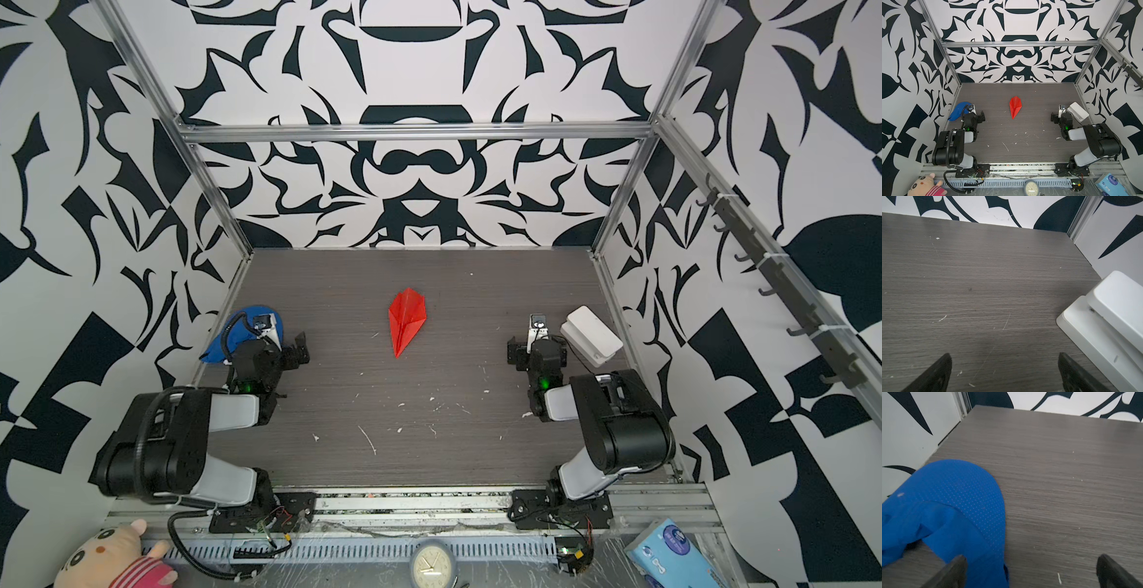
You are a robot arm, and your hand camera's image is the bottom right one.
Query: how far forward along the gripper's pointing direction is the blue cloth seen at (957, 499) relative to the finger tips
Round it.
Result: The axial distance from the jaws to the blue cloth seen at (957, 499) is 0.07 m.
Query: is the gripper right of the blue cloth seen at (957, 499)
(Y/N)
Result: Y
